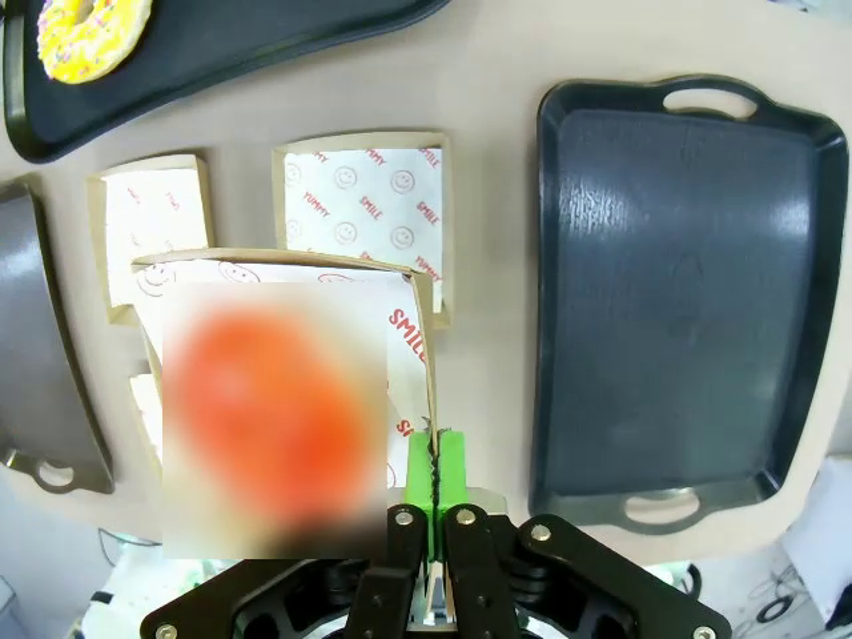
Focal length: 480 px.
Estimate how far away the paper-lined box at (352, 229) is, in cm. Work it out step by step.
Real size ≈ 14.1 cm
Edges: (277, 229), (450, 229)
Size in pixels = 450 - 277 = 173 px
Distance from the camera = focal length · real size / size in pixels = 480 · 14.1 / 173 = 39.1 cm
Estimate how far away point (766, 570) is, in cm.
163.6
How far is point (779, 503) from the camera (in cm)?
44.6
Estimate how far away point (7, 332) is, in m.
0.446
